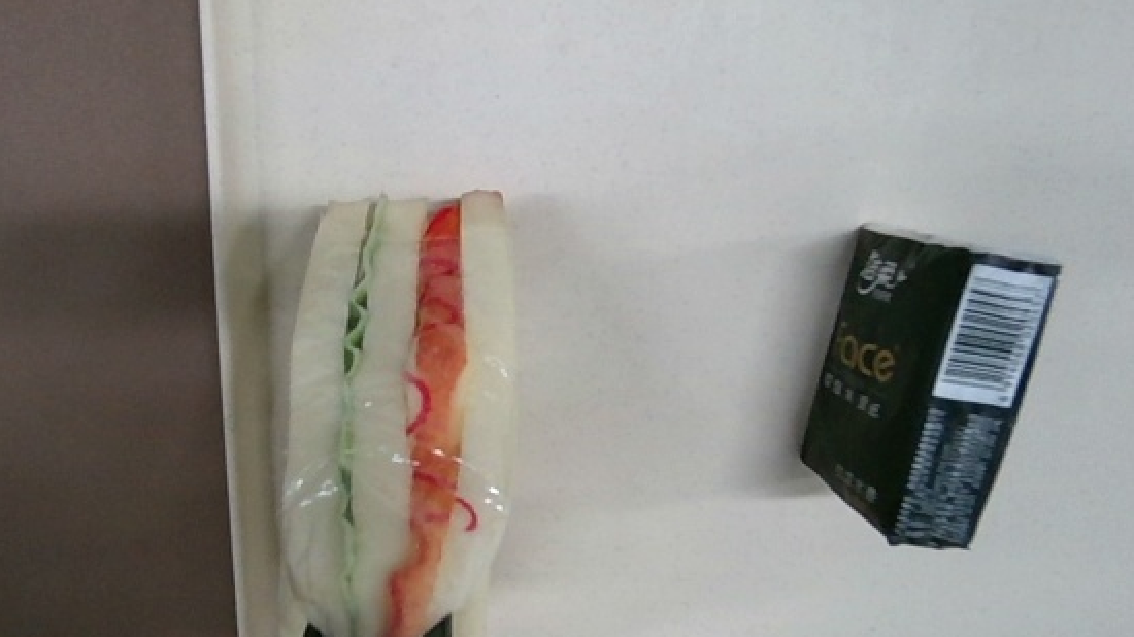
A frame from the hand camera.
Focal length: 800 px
Compared with the sandwich, which side edge of the frame is the small black packet near x=930, y=386 closer to, left or right?
Answer:
right
If the sandwich were pulled directly toward the small black packet near x=930, y=386, would it move to the right or left in the image?
Answer:
right
